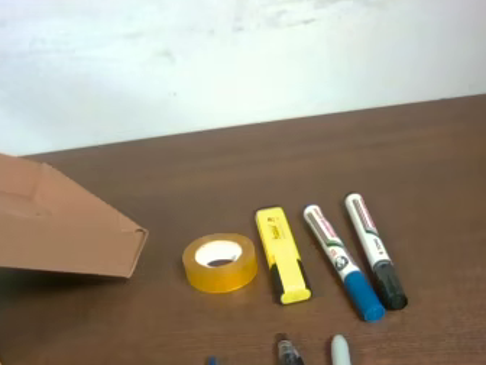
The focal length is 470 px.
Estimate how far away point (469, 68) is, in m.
0.579
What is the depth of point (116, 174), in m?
0.541
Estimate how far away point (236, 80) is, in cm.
57.3
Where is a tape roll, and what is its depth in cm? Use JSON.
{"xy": [220, 257], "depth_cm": 37.6}
